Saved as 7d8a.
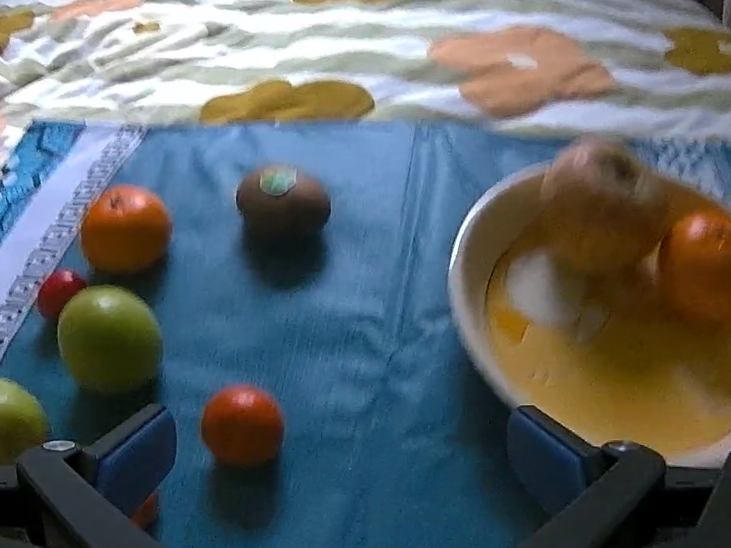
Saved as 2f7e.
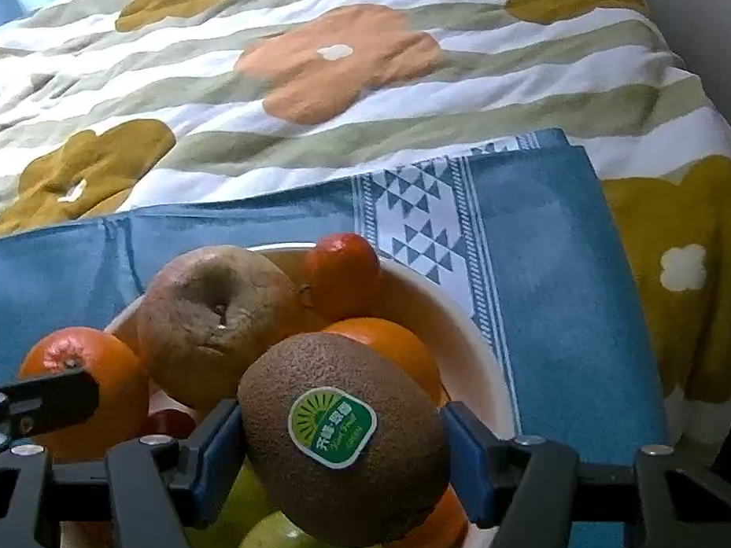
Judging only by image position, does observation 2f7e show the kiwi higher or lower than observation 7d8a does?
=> Lower
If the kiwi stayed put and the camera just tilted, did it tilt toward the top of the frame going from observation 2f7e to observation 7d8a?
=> No
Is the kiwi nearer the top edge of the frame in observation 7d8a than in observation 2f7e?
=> Yes
